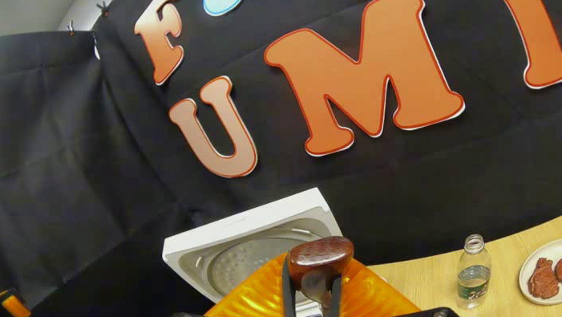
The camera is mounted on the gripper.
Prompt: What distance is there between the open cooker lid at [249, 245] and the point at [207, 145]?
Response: My estimate is 534 mm.

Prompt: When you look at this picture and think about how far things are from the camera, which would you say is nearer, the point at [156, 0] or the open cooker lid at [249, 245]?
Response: the open cooker lid at [249, 245]

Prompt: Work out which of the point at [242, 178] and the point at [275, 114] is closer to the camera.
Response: The point at [275, 114] is nearer the lens.

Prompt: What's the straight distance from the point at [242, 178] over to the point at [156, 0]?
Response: Close to 727 mm.

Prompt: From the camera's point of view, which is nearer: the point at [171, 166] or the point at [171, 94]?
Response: The point at [171, 94] is the nearer one.

